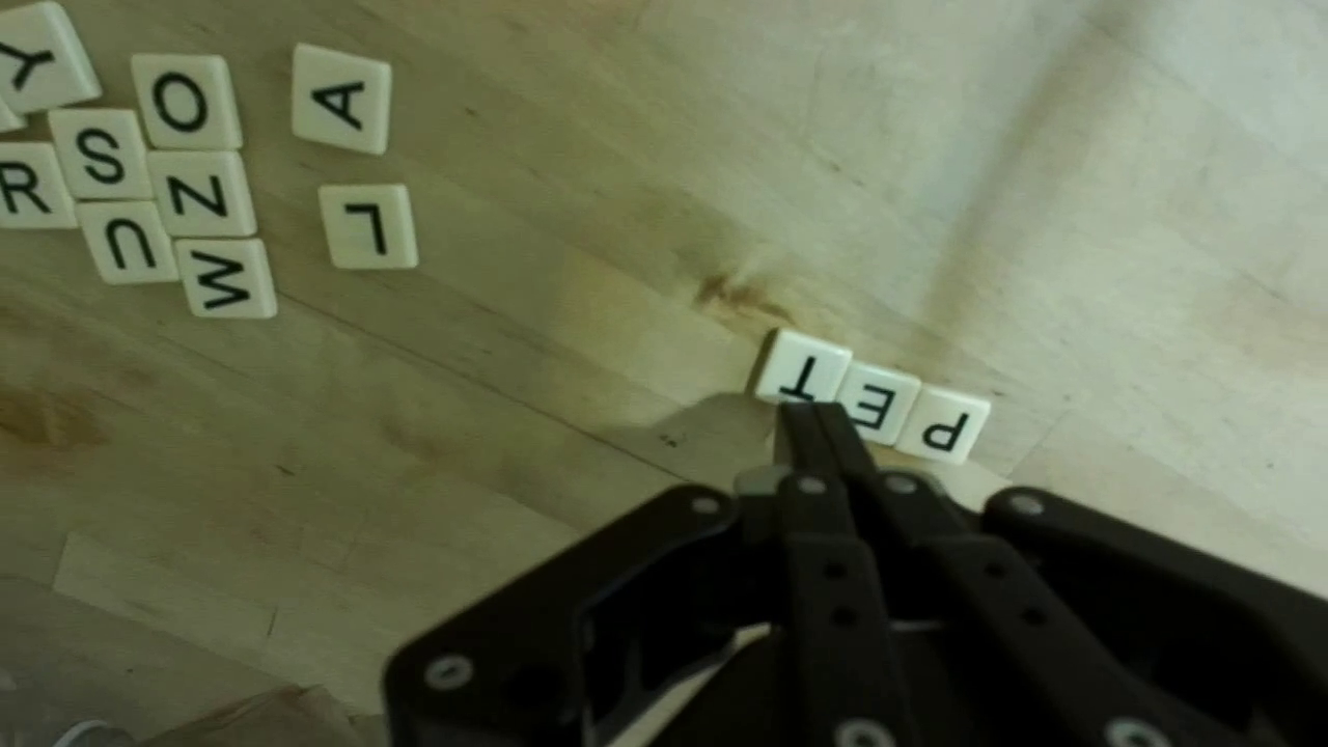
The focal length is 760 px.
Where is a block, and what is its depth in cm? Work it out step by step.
Pixel: (338, 81)
Edge pixels: (293, 88), (389, 111)
Size in pixels = √((389 − 293)² + (111 − 88)²) = 99 px
Real size ≈ 1.9 cm
Depth = focal length × real size / size in pixels = 760 × 1.9 / 99 = 14.6 cm
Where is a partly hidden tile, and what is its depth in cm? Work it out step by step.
Pixel: (127, 237)
Edge pixels: (87, 244), (169, 239)
Size in pixels = √((169 − 87)² + (244 − 239)²) = 82 px
Real size ≈ 1.9 cm
Depth = focal length × real size / size in pixels = 760 × 1.9 / 82 = 17.6 cm
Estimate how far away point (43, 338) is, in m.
0.184
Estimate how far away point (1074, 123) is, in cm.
16.0
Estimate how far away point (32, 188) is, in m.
0.165
